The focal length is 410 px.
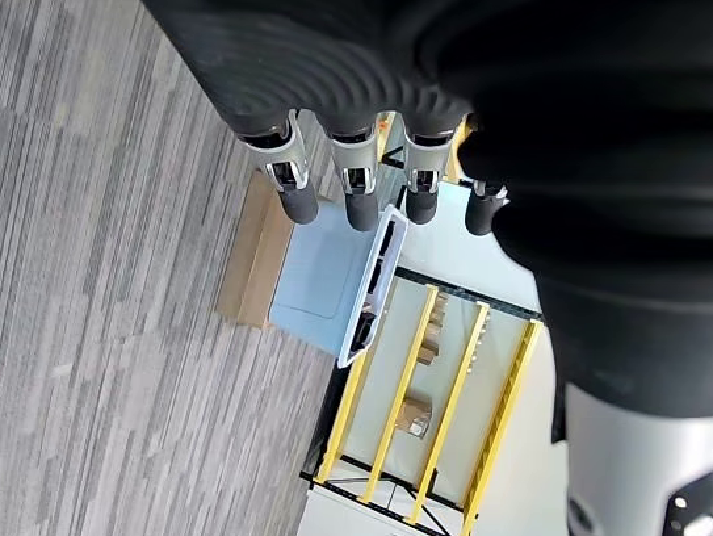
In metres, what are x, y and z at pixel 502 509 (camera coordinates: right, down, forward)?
(0.793, 1.313, 2.093)

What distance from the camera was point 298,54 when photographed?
0.261ft

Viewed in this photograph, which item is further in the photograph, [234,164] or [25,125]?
[234,164]

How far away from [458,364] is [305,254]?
1506mm

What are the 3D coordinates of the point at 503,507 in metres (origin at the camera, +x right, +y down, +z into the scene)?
(0.799, 1.305, 2.092)

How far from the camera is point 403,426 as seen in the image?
84.74 inches

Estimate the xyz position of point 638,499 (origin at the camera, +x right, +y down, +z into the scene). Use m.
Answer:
(0.041, 0.034, 0.055)

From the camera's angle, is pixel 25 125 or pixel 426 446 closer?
pixel 25 125

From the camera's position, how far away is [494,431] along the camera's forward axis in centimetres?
207.7

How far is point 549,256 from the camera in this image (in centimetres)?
5.7

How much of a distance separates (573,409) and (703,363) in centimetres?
2.0

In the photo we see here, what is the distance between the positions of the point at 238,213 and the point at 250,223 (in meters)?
0.04

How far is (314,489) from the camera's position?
2225 millimetres

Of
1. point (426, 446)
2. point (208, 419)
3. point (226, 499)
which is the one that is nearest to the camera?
point (208, 419)

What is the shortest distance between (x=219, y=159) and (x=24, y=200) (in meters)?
0.38

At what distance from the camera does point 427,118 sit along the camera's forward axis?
117 mm

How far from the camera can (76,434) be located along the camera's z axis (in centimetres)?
76.1

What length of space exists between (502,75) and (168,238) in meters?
0.87

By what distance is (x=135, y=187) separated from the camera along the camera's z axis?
2.414 feet

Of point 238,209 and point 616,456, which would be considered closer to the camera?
point 616,456

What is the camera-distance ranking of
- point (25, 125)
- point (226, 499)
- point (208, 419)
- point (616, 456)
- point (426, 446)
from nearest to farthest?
point (616, 456)
point (25, 125)
point (208, 419)
point (226, 499)
point (426, 446)

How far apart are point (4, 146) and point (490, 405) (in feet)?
7.11

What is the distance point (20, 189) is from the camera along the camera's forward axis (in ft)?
1.89
